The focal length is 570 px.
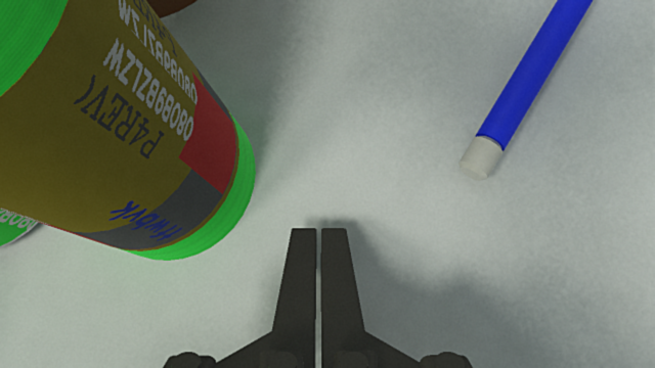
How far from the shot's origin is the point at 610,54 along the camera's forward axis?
0.141 metres

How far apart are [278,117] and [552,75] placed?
0.070 metres

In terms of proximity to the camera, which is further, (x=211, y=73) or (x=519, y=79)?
(x=211, y=73)

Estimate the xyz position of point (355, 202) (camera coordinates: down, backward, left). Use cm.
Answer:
(0.5, -13.9, -0.7)

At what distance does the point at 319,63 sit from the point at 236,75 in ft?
0.075

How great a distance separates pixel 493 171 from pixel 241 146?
0.061 m

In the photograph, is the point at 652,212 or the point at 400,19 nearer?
the point at 652,212

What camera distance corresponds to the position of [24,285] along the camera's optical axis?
0.145 m

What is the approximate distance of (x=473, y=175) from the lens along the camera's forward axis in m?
0.133

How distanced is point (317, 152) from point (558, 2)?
7.0cm

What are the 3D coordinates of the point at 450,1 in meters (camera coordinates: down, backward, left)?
(-0.049, -0.151, -0.033)

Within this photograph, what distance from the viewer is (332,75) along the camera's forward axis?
5.90 inches

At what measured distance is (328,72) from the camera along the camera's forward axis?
0.493ft

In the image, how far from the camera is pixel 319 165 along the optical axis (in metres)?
0.143

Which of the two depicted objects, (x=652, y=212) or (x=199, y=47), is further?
(x=199, y=47)

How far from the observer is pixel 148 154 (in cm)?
9.3

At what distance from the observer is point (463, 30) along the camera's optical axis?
5.84 inches

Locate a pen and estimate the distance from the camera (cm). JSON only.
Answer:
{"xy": [522, 88], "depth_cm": 13.4}
